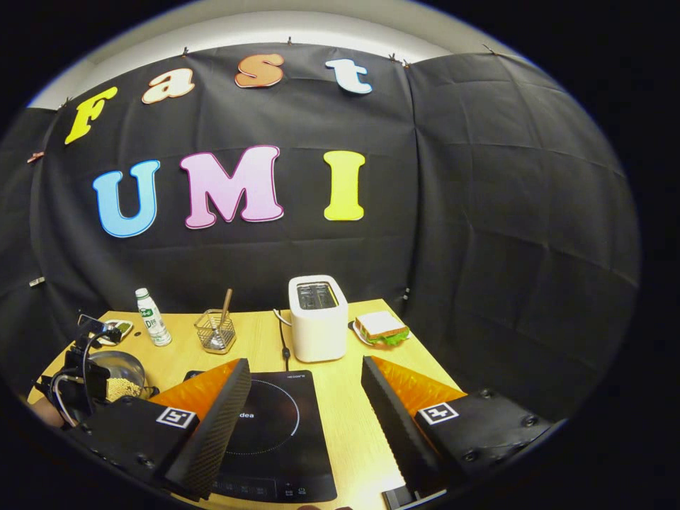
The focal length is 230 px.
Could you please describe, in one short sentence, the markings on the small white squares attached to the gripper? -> They have blocky black-and-white patterns, like fiducial tags.
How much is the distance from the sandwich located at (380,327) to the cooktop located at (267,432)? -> 15.7 in
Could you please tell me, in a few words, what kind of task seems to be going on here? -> Preparing food at a table
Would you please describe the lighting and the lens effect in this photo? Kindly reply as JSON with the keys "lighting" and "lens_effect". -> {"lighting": "bright indoor light", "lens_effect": "fisheye distortion with dark, rounded edges"}
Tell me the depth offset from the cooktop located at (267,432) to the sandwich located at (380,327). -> 12.7 in
